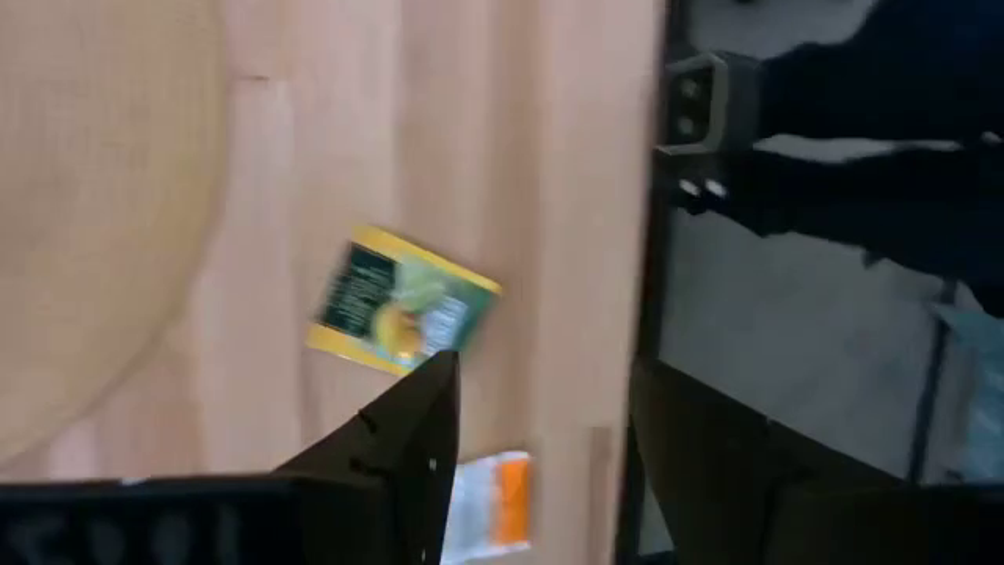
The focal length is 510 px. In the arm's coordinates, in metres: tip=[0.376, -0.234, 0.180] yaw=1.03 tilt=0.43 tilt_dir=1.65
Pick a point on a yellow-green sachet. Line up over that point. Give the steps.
Yellow-green sachet: at (402, 302)
Where the gripper would land: (416, 295)
Offset right in the image ≈ -0.007 m
Offset up in the image ≈ -0.003 m
Image right, in the arm's axes = (cos(yaw), sin(yaw)) = (cos(1.03), sin(1.03)) = (0.515, 0.857)
Image up, in the arm's axes = (-sin(yaw), cos(yaw)) = (-0.857, 0.515)
Move = offset right × image right + offset up × image up = -0.007 × (0.515, 0.857) + (-0.003) × (-0.857, 0.515) = (-0.001, -0.008) m
Target = tip + move = (0.376, -0.234) + (-0.001, -0.008) = (0.375, -0.242) m
Distance to move = √((-0.001)² + (-0.008)²) = 0.008 m
Lined up to begin with (within 0.02 m)? 0.008 < 0.02, so yes
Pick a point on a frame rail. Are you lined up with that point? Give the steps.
Frame rail: at (651, 236)
Where the gripper would land: (416, 295)
Offset right in the image ≈ 0.138 m
Offset up in the image ≈ 0.029 m
Image right, in the arm's axes = (cos(yaw), sin(yaw)) = (cos(1.03), sin(1.03)) = (0.515, 0.857)
Image up, in the arm's axes = (-sin(yaw), cos(yaw)) = (-0.857, 0.515)
Move = offset right × image right + offset up × image up = 0.138 × (0.515, 0.857) + 0.029 × (-0.857, 0.515) = (0.046, 0.133) m
Target = tip + move = (0.376, -0.234) + (0.046, 0.133) = (0.422, -0.101) m
Distance to move = √(0.046² + 0.133²) = 0.141 m
Lined up (within 0.02 m)? 0.141 ≥ 0.02, so no
